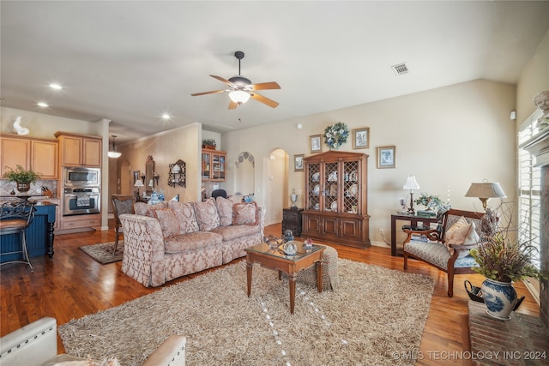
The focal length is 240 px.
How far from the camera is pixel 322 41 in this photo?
2.80 metres

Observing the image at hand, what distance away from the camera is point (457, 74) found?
3.63 meters

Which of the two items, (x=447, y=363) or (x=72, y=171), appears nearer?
(x=447, y=363)

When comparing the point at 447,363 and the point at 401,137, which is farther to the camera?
the point at 401,137

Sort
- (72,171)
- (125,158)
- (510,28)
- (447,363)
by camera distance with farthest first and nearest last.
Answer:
(125,158) > (72,171) > (510,28) > (447,363)

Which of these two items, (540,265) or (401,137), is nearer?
(540,265)

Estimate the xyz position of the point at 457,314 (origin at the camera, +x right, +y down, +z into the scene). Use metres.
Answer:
(1.83, 1.31, 2.36)

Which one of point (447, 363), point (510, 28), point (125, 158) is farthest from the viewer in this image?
point (125, 158)

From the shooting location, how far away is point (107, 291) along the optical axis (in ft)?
9.16

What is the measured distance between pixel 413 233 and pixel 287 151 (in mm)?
3555

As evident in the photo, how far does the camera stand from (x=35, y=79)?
12.8 ft

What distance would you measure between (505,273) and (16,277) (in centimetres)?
547

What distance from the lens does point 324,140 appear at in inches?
218

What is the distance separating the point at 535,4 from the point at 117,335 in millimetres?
4614

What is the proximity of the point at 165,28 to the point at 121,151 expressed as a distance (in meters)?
9.10

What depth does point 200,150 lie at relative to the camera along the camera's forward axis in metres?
6.71

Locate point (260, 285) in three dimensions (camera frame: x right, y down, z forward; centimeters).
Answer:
(-17, 127, 291)

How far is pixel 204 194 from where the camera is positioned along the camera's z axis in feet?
24.0

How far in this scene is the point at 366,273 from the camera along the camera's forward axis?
3.29 m

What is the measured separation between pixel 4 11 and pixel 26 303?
2966 mm

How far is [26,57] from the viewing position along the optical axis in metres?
3.19

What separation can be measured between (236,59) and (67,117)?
19.0ft

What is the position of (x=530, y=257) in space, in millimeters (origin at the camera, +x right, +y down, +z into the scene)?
(1985, 578, 1832)
